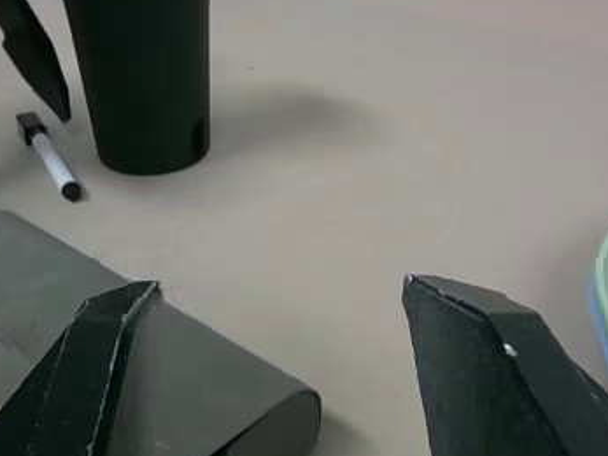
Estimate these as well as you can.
Question: Taking 0.5 m as the threshold, is the point at (x=484, y=139) beyond it from the camera?
a: Yes
b: No
Answer: b

Question: The point at (x=300, y=190): how much farther than the point at (x=544, y=425)?
a: 2.586 m
b: 1.178 m
c: 0.245 m
d: 0.537 m
Answer: c

Question: How much farther from the camera is the point at (x=325, y=446) than the point at (x=20, y=404)?
a: 0.119 m
b: 0.172 m
Answer: a

Question: Depth of the point at (x=204, y=393) from the viewer?
a: 1.217 m
b: 0.319 m
c: 0.623 m
d: 0.163 m
Answer: d

Question: Estimate, in the real 3D scene, the distance from the point at (x=325, y=446) to the point at (x=300, y=190).
a: 0.101 m
b: 0.147 m
c: 0.213 m
d: 0.070 m
Answer: b

